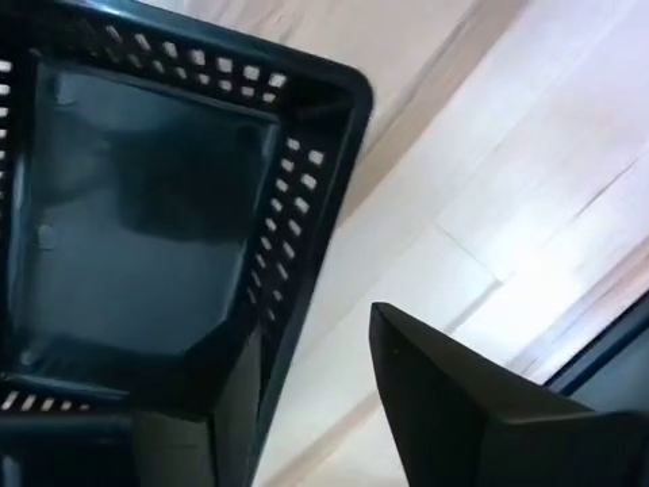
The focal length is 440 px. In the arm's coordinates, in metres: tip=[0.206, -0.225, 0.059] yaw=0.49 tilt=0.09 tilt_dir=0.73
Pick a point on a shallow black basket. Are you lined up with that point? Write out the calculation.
Shallow black basket: pixel (110, 230)
Going straight down, the gripper lands at: (309, 310)
Gap right in the picture ≈ -0.066 m
Gap up in the picture ≈ 0.007 m
Picture right, in the arm's axes = (cos(yaw), sin(yaw)) = (cos(0.49), sin(0.49)) = (0.882, 0.471)
Picture up, in the arm's axes = (-sin(yaw), cos(yaw)) = (-0.471, 0.882)
Move = gap right × picture right + gap up × picture up = -0.066 × (0.882, 0.471) + 0.007 × (-0.471, 0.882) = (-0.062, -0.025) m
New position = tip + move = (0.206, -0.225) + (-0.062, -0.025) = (0.144, -0.250) m
Length of the move = √((-0.062)² + (-0.025)²) = 0.067 m
Lined up (within 0.02 m)? 0.067 ≥ 0.02, so no
